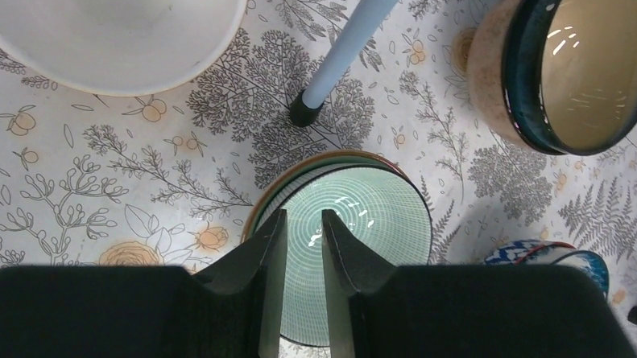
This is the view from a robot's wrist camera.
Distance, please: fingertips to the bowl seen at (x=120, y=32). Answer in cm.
The separation between the fingertips and the bowl seen at (x=120, y=32) measures 14.8 cm.
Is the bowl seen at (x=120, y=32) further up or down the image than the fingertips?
The bowl seen at (x=120, y=32) is further up in the image.
